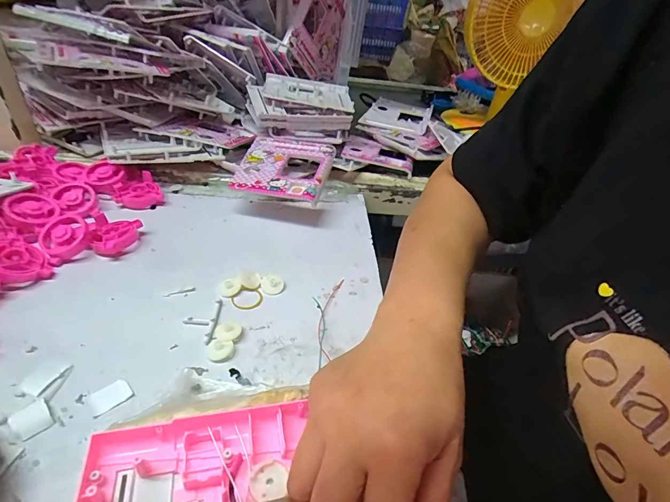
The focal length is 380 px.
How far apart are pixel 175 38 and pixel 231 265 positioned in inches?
17.53

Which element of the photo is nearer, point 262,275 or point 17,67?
point 262,275

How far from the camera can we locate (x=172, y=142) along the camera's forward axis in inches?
20.80

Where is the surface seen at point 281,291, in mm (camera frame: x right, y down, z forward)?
(-54, 41, 390)

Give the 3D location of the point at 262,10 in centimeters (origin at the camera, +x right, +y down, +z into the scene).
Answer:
(-13.1, -43.1, 68.5)

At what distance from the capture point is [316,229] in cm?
48.1

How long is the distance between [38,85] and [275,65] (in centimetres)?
33.8

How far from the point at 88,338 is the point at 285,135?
37.2 cm

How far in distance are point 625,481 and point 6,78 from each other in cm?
71.0

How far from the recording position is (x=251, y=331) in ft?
1.144

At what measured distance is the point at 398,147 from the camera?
25.12 inches

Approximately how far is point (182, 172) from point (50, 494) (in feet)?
1.294

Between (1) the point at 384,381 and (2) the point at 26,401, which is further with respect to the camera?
(2) the point at 26,401

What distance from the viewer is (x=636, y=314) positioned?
0.196m

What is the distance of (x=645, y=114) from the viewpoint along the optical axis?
0.196 metres

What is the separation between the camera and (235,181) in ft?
1.539

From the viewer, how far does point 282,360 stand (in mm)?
329

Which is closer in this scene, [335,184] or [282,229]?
[282,229]

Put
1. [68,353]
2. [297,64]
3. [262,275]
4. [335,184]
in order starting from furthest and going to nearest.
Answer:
[297,64]
[335,184]
[262,275]
[68,353]

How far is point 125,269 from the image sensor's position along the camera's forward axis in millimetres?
398

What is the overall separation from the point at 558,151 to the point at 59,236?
454 mm

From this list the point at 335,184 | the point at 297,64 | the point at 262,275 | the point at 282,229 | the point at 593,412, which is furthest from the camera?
the point at 297,64

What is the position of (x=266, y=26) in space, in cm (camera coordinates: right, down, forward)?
(-12.5, -41.4, 70.3)
